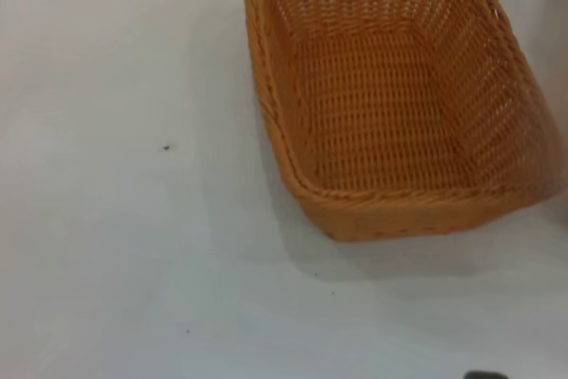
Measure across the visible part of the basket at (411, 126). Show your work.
Physical size ≈ 19.7 cm
Edge pixels: (266, 123), (544, 100)
Apparent size = √((544 − 266)² + (123 − 100)²) = 279 px
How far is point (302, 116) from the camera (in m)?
0.544
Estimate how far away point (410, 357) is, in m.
0.446
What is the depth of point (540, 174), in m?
0.436
